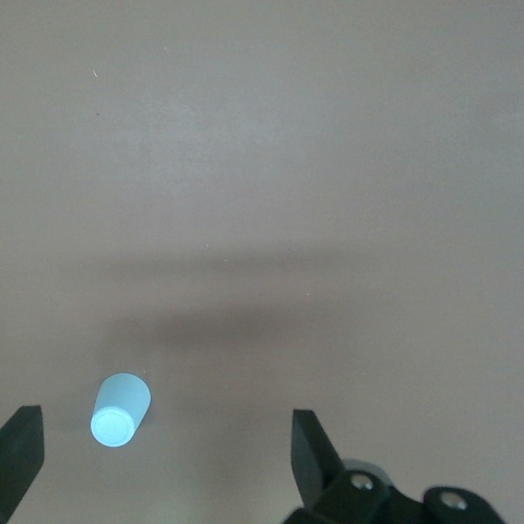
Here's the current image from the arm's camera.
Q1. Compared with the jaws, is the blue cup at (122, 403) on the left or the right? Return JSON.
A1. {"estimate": "left"}

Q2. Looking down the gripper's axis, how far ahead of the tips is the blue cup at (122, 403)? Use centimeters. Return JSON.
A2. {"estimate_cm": 36.8}

